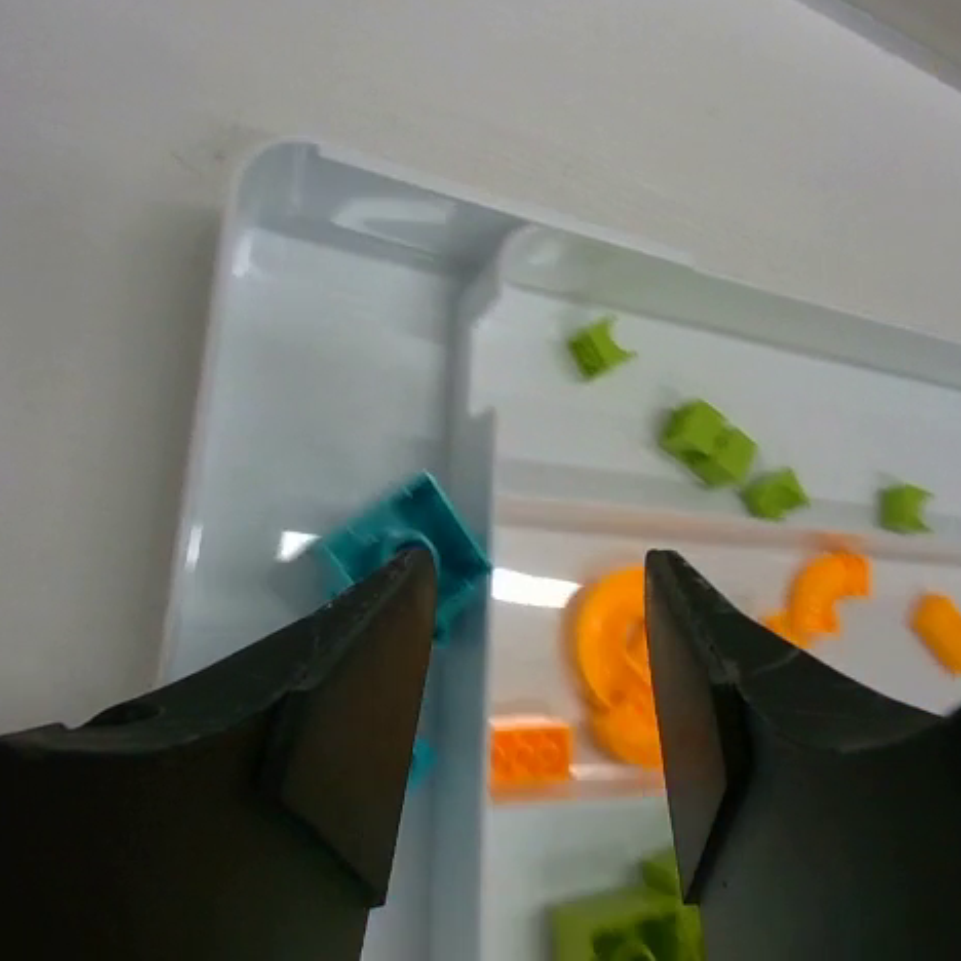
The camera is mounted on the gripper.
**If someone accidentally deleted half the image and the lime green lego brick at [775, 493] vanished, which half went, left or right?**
right

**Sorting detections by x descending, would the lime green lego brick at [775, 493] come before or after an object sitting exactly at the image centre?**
before

